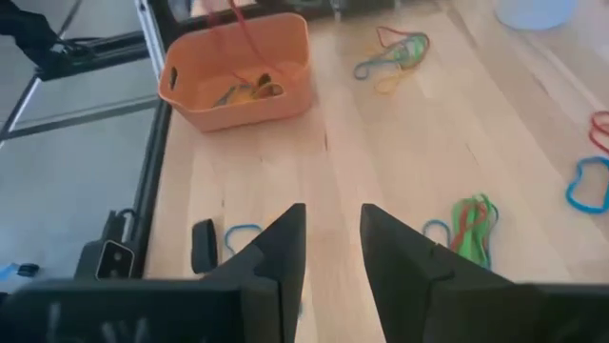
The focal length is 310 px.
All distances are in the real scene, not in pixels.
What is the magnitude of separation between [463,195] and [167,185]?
0.365 m

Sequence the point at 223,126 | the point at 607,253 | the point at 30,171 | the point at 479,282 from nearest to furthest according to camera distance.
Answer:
1. the point at 479,282
2. the point at 607,253
3. the point at 223,126
4. the point at 30,171

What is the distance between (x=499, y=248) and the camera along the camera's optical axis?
11.77 inches

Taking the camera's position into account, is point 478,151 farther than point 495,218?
Yes

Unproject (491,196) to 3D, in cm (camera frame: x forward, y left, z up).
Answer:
(32.9, -20.3, -2.8)

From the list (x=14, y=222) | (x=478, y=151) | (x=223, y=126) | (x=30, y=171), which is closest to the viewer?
(x=478, y=151)

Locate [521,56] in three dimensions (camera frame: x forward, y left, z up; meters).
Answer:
(0.433, -0.312, 0.161)

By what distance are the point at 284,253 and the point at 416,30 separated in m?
0.539

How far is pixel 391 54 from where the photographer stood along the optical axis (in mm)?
481

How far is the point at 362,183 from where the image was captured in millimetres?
365

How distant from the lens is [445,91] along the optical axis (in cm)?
42.1

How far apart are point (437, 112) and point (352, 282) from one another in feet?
0.808

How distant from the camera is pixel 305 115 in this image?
440 mm

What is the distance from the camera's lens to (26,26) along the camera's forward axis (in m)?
0.536

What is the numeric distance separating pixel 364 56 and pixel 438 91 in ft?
0.432

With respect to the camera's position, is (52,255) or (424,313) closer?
(424,313)

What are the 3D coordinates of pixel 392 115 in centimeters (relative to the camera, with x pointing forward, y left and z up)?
(41.3, -12.1, 7.3)

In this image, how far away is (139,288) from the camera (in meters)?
0.034

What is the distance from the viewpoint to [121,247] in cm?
33.2

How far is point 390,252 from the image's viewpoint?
7.6 centimetres

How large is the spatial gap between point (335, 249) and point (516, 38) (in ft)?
1.376

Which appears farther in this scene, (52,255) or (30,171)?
(30,171)

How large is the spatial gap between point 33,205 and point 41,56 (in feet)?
4.684
